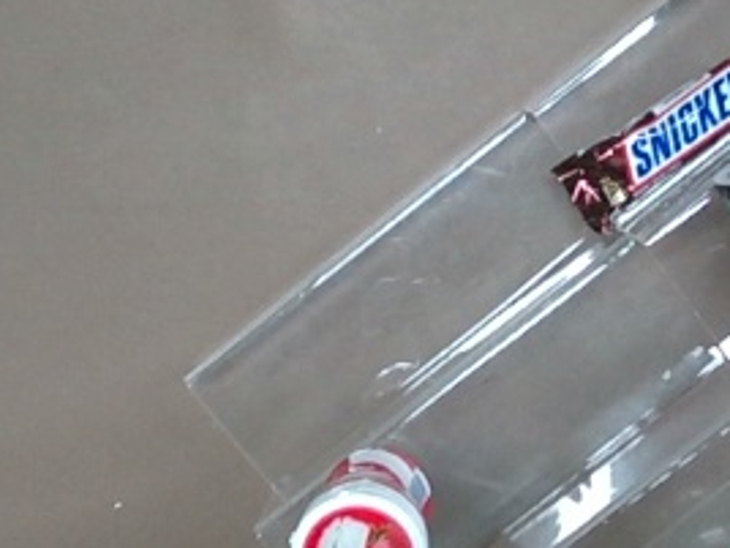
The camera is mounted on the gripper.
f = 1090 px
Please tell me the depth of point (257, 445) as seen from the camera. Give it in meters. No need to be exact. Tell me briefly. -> Approximately 0.60 metres.
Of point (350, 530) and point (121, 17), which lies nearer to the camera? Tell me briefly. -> The nearer one is point (350, 530).
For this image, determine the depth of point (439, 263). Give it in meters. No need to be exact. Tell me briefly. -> That's 0.58 metres.
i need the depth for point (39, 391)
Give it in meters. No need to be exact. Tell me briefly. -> 0.61 metres, roughly.
